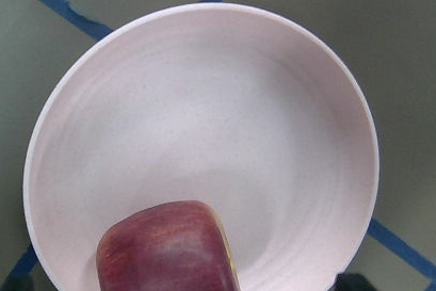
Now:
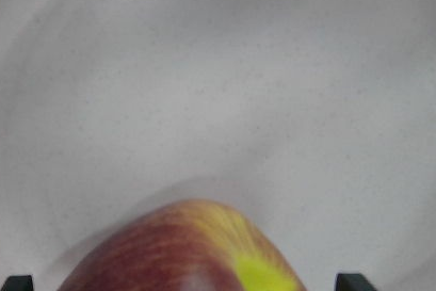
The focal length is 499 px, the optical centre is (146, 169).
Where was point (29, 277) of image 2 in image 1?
on the gripper
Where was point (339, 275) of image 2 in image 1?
on the gripper
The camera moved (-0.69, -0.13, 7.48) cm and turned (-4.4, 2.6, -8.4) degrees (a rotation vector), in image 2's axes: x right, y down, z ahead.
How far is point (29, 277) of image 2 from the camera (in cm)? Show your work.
Same point in image 1: it moves with the camera, so can't triangulate
Depth: about 14.1 cm
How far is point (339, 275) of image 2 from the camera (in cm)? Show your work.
Same point in image 1: it moves with the camera, so can't triangulate
Depth: about 14.2 cm
